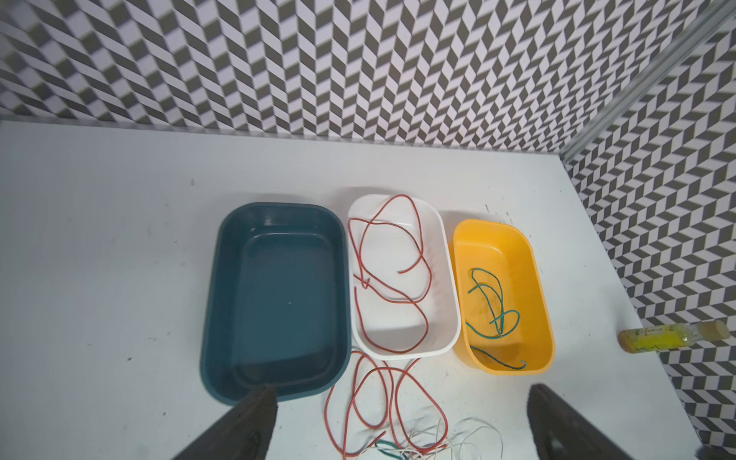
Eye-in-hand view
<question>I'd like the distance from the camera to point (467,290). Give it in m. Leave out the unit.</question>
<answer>0.50</answer>
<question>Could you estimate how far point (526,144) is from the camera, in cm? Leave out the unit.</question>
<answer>75</answer>
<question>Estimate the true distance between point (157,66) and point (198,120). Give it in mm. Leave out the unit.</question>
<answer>90</answer>
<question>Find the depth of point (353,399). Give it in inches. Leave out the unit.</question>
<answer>14</answer>
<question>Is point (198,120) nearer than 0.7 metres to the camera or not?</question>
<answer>yep</answer>
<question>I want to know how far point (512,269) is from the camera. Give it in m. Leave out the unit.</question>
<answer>0.53</answer>
